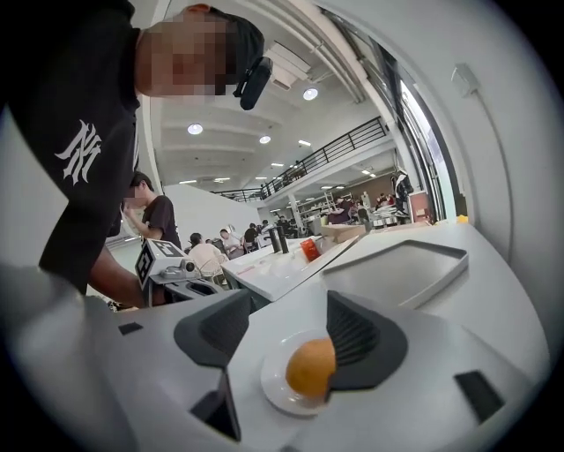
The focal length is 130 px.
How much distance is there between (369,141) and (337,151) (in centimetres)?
147.1

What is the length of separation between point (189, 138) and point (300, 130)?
4957mm

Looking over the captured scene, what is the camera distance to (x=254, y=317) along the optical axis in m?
0.32

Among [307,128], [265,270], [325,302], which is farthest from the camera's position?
[307,128]

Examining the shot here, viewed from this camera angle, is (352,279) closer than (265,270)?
Yes

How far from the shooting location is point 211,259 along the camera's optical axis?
2.02 metres

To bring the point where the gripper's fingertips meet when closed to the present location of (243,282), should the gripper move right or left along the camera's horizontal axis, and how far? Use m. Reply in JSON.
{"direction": "left", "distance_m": 0.185}

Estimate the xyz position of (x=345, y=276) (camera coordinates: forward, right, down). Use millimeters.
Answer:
(377, 188, 167)

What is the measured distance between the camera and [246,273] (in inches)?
26.04

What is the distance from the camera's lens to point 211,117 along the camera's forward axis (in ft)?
12.09

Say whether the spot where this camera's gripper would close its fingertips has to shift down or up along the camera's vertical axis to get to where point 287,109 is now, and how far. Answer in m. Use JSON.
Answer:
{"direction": "up", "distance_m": 5.274}

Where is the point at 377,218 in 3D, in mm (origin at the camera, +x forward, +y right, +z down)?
(3632, 2897, -157)

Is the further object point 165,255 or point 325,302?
point 325,302

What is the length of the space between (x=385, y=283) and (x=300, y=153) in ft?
23.06

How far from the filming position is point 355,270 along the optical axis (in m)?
0.39

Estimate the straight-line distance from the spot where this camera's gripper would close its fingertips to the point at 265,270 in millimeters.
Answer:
575

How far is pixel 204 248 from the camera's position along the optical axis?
202.1 cm

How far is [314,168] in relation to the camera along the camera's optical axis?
618.4 cm

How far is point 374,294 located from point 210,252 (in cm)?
238.1

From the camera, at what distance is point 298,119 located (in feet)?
17.95

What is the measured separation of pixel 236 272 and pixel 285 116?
7.26 meters

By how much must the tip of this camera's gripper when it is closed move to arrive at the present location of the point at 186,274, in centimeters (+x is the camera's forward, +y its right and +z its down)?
(9.8, -17.8, 4.4)

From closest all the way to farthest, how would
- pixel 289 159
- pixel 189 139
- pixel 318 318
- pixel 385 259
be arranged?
pixel 318 318
pixel 385 259
pixel 189 139
pixel 289 159

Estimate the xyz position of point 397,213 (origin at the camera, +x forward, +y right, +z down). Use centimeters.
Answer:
(308.1, 322.0, -29.4)

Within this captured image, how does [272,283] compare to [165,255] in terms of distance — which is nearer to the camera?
[165,255]

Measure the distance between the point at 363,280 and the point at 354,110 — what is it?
6.86 m

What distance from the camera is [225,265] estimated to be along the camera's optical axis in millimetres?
945
